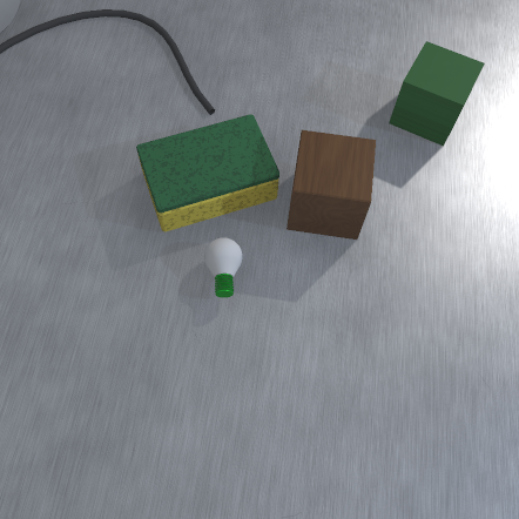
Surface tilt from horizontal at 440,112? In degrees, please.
approximately 90 degrees
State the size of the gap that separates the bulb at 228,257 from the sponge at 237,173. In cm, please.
approximately 2.4 cm
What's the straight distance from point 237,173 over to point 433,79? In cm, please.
approximately 15.5 cm
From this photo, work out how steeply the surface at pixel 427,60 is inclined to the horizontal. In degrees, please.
approximately 0 degrees
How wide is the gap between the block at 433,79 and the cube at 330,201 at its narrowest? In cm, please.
approximately 5.9 cm
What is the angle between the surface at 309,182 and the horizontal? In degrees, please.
approximately 0 degrees
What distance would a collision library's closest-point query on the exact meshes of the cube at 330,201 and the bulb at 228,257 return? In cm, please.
approximately 3.8 cm
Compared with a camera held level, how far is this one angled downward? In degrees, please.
approximately 63 degrees
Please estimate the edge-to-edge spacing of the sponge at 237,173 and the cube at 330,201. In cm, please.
approximately 1.0 cm
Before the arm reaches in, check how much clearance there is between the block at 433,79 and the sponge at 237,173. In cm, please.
approximately 10.5 cm
